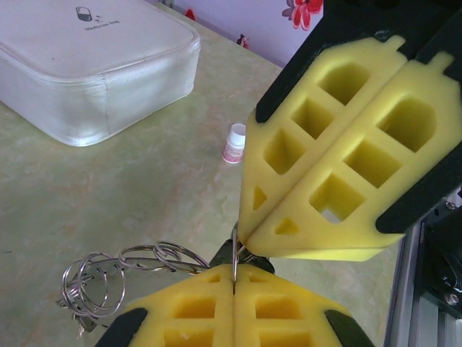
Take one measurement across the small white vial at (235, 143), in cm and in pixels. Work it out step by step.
Physical size ~ 5.6 cm
Endpoints: (230, 163), (241, 124)
Size in the image = sqrt((241 - 230)**2 + (163 - 124)**2) = 41 px
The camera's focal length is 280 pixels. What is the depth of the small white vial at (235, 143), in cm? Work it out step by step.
Distance = focal length * physical size / size in the image = 280 * 5.6 / 41 = 38.2 cm
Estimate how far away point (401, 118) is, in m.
0.07
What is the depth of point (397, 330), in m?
0.29
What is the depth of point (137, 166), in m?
0.35
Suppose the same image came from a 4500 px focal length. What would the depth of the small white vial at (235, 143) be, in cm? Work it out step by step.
Distance = focal length * physical size / size in the image = 4500 * 5.6 / 41 = 614.6 cm
